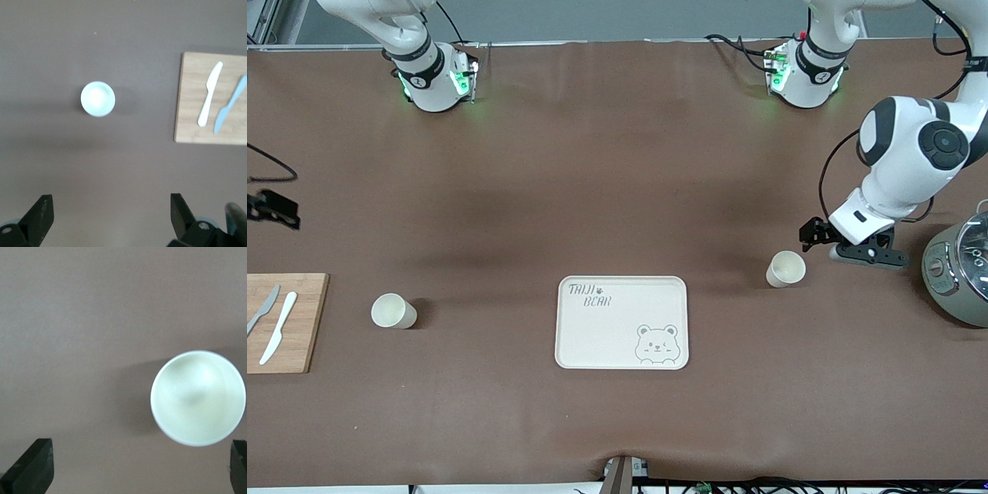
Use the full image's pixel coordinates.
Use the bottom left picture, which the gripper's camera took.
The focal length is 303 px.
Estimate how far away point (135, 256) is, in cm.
32.0
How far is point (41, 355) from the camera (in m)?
0.321
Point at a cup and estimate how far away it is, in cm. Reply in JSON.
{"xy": [199, 396], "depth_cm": 32.5}
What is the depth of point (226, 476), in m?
0.332
